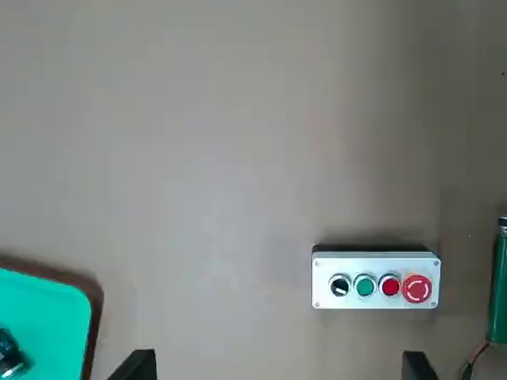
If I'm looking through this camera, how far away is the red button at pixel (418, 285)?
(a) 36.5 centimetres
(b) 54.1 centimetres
b
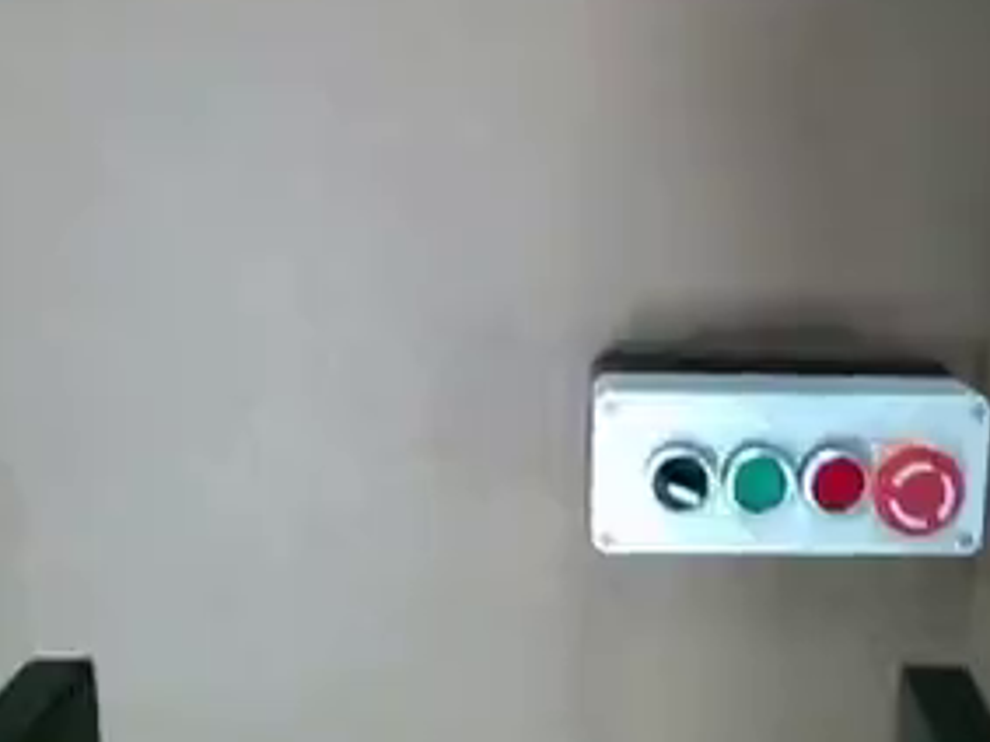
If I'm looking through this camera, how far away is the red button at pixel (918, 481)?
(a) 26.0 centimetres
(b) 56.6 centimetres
b
